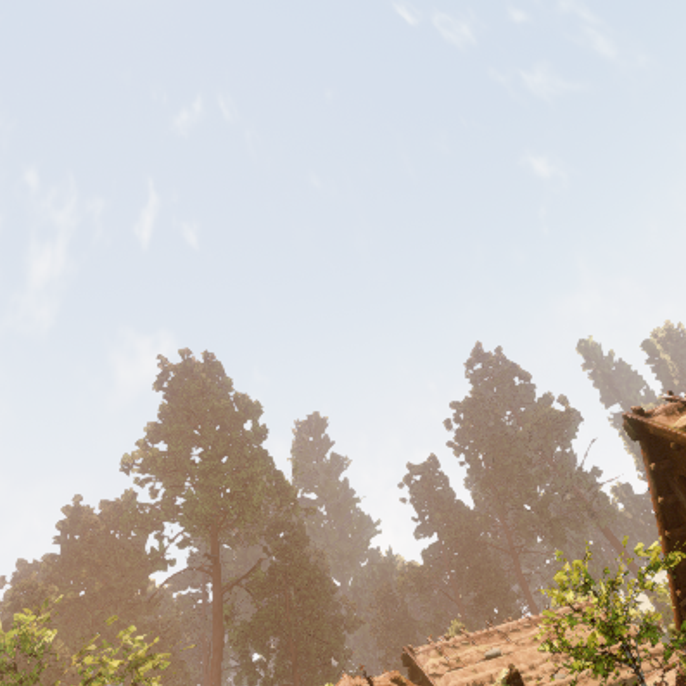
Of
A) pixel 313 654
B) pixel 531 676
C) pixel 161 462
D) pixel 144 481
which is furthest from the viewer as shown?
pixel 144 481

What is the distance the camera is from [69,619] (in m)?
62.3

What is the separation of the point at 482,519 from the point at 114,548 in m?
43.4

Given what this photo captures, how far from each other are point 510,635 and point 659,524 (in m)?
17.4

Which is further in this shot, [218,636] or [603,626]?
[218,636]

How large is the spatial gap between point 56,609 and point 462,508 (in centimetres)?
4557

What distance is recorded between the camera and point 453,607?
7146 cm

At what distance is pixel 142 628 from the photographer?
58672 millimetres

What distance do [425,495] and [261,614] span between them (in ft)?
93.4

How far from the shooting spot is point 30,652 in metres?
23.5

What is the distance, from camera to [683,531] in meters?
14.7

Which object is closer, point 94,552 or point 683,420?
point 683,420

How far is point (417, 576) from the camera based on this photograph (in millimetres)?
67106

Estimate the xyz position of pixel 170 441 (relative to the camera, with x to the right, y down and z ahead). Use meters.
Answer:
(-19.36, 11.38, 67.00)

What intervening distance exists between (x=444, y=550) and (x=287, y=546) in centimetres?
2128

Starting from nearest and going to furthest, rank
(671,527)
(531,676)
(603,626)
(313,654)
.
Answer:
(603,626)
(671,527)
(531,676)
(313,654)

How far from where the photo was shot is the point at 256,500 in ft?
191

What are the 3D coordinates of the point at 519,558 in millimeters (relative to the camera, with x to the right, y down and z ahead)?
(23934, 28910, 72470)

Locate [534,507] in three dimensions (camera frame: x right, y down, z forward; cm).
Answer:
(2600, 2202, 7207)

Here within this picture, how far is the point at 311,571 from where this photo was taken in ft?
194

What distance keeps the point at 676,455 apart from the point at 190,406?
62055 millimetres

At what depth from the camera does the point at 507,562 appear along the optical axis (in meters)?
73.0

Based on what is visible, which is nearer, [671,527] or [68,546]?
[671,527]
